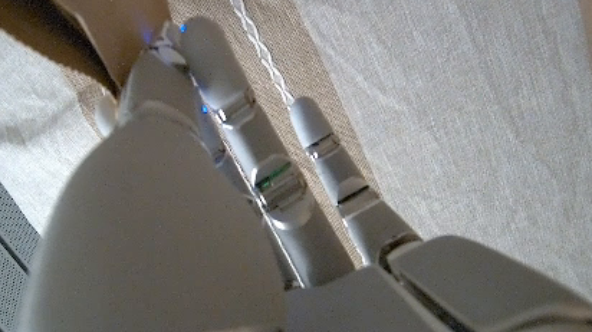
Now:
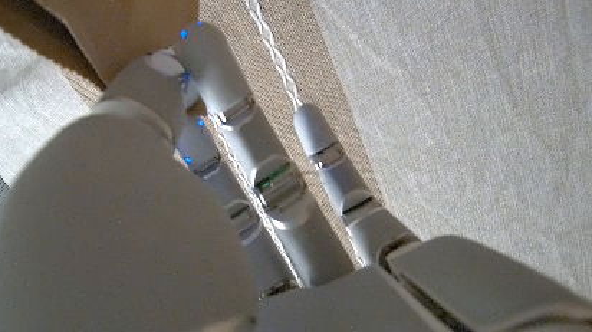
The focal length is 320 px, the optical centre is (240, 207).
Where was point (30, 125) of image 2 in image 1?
[55, 169]
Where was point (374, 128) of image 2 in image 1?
[383, 160]
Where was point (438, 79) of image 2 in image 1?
[443, 113]
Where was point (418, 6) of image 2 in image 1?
[419, 49]
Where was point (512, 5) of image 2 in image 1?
[507, 44]
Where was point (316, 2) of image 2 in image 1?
[323, 49]
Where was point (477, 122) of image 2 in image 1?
[483, 151]
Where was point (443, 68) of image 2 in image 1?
[446, 103]
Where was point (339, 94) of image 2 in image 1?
[349, 130]
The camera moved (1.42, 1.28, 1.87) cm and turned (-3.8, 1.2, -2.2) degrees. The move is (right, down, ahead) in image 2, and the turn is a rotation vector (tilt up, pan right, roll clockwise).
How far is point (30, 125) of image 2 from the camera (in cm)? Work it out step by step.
In image 1: (55, 169)
Lens distortion: small, but non-square pixels can throw off triangulation
Estimated depth ≈ 51.4 cm
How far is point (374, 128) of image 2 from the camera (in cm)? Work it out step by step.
In image 1: (383, 160)
Lens distortion: small, but non-square pixels can throw off triangulation
Estimated depth ≈ 38.4 cm
